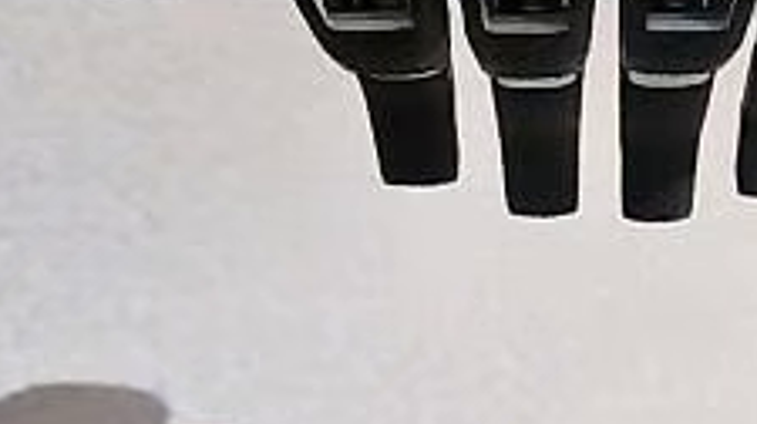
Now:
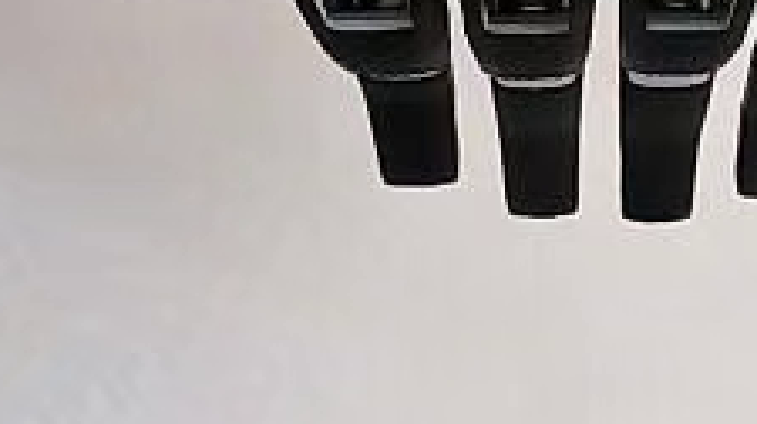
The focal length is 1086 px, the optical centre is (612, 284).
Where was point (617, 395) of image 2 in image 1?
[684, 336]
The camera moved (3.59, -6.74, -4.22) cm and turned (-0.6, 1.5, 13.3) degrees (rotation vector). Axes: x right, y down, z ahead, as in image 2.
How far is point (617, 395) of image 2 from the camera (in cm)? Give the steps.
In image 1: (684, 336)
Lens distortion: small
Without the rotation = (684, 336) rotated by (0.6, -1.5, -13.3) degrees = (664, 310)
Disparity in y = 310 - 395 = -85 px
Pixels from centre = 310 - 284 = 26 px
Depth = (focal length · move down - pixels from centre · move ahead) / disparity = (1086 · (-6.74) - 26 · (-4.22)) / (-85) = (-7319.64 - (-109.72)) / (-85) = -7209.92 / (-85) = 84.8 cm
